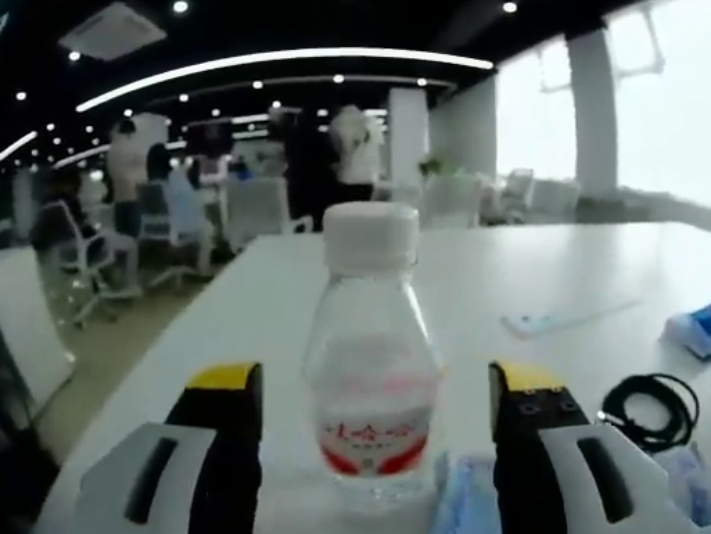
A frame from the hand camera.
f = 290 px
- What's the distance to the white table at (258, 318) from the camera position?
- I'd estimate 37.9 cm.
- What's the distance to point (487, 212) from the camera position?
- I'd estimate 277.7 cm.
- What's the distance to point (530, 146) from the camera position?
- I'd estimate 308.5 cm.
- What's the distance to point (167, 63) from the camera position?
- I'd estimate 268.3 cm.
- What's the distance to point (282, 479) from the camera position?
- I'd estimate 15.6 cm.
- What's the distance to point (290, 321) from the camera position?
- I'd estimate 37.2 cm.
